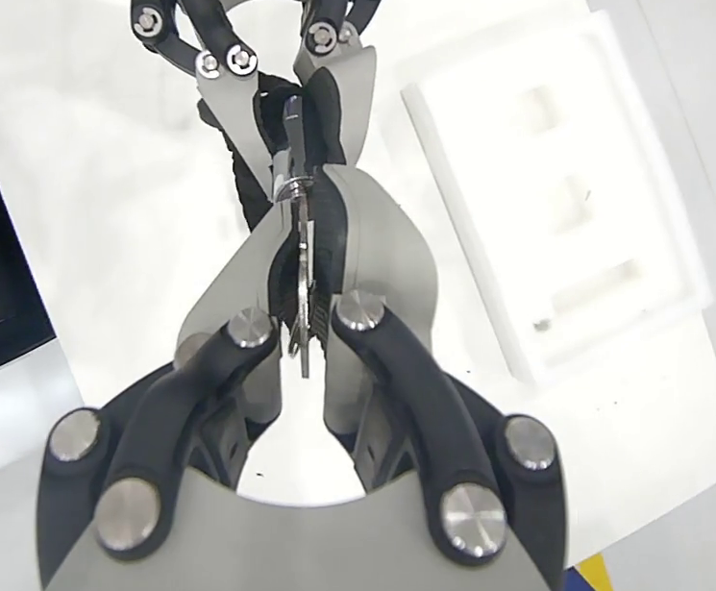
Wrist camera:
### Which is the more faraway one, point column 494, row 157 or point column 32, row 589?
point column 32, row 589

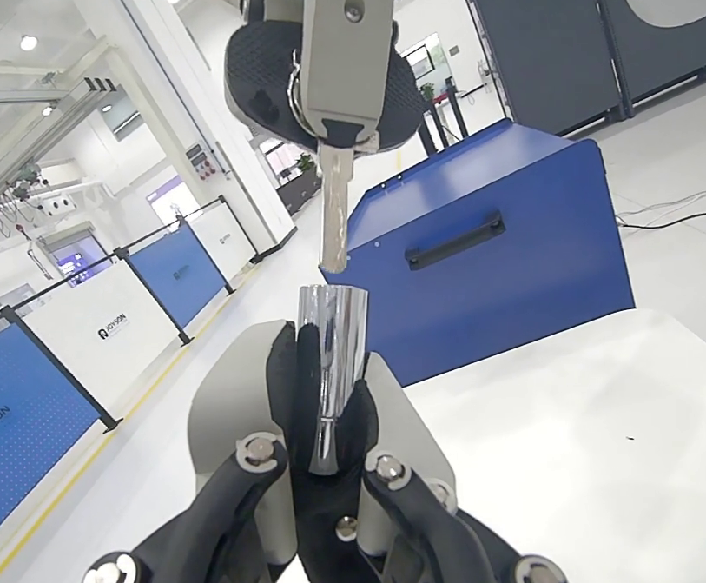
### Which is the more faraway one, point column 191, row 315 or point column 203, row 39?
point column 203, row 39

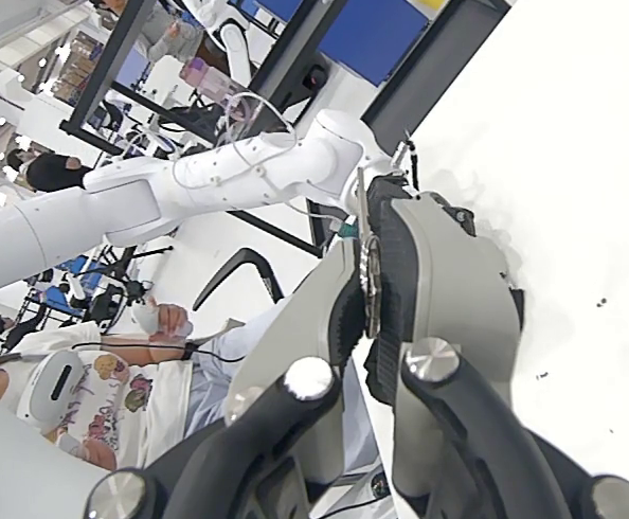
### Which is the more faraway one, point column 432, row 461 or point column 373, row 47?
point column 373, row 47

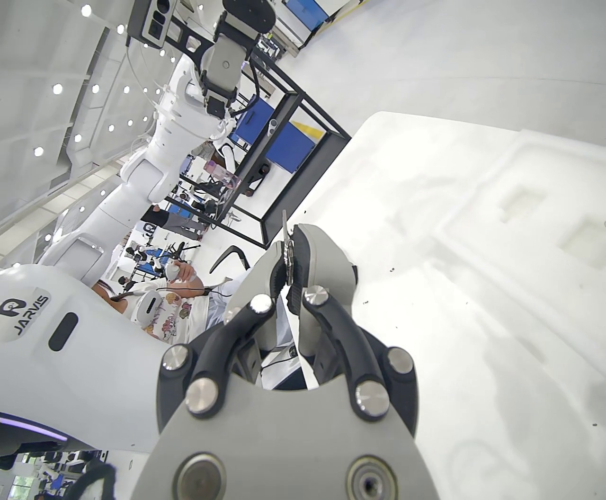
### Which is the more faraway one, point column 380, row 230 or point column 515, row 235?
point column 380, row 230

